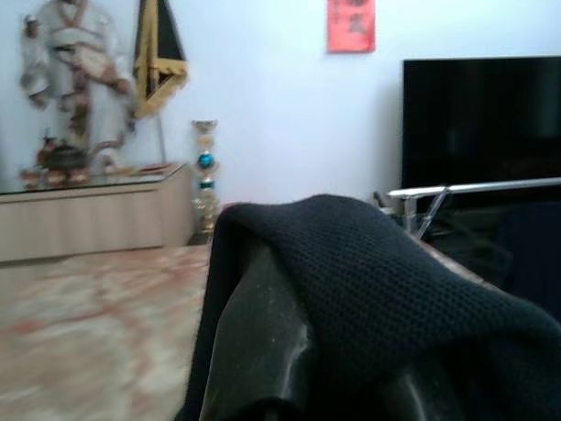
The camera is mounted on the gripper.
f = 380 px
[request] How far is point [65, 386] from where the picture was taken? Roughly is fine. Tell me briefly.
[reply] Looks like 397 mm.
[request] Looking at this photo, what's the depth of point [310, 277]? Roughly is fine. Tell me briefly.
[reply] Somewhere near 61 mm.
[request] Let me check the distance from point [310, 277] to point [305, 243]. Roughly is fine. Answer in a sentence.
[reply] They're about 8 mm apart.
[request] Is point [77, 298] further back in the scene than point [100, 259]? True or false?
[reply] False.
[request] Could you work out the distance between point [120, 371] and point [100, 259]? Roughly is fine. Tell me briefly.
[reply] Best guess: 445 mm.
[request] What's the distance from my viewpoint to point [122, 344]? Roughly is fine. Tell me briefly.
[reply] Somewhere near 476 mm.
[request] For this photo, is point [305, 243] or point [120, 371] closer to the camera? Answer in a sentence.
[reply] Point [305, 243] is closer.
